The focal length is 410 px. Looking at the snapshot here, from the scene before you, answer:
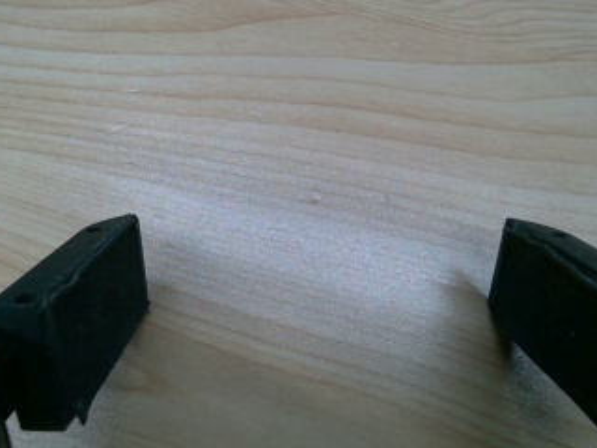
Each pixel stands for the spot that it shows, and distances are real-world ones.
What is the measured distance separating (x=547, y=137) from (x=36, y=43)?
0.171 metres

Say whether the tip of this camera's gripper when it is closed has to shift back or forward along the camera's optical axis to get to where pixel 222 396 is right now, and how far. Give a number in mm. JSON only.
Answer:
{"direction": "back", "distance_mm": 23}

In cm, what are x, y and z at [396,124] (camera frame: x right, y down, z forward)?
(3.0, -3.1, 12.5)

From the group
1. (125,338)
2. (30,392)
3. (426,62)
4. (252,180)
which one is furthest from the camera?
(426,62)

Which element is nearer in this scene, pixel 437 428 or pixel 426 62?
pixel 437 428

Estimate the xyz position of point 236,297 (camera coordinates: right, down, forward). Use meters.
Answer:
(-0.015, 0.018, 0.099)

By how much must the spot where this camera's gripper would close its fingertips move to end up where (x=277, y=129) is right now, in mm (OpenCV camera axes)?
(-11, -35, 10)

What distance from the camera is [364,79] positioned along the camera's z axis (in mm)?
133

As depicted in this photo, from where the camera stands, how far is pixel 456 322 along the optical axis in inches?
3.89

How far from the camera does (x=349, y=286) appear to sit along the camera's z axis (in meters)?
0.102

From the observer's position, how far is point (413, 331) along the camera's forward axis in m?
0.097

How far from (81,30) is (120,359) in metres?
0.116

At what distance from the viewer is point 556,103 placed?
0.430 ft

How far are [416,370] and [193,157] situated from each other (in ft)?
0.268

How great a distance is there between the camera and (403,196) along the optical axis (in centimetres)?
11.4

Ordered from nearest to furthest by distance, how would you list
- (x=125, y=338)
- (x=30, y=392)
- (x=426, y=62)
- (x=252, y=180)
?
(x=30, y=392)
(x=125, y=338)
(x=252, y=180)
(x=426, y=62)

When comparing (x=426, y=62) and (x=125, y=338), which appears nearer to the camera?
(x=125, y=338)

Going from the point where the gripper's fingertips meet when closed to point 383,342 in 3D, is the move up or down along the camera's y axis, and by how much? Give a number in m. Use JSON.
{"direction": "down", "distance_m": 0.021}

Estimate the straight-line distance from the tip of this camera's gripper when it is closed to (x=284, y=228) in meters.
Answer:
0.011

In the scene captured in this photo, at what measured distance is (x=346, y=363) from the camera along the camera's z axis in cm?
9.3

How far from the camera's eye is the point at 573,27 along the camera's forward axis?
148mm

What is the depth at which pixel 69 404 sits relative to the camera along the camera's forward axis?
0.062 m

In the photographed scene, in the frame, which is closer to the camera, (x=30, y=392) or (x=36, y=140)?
(x=30, y=392)

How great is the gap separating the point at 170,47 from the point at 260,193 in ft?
0.218

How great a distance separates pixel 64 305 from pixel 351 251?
2.66 inches

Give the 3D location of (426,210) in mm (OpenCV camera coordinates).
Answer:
(35, -4, 112)

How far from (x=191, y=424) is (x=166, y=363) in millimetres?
14
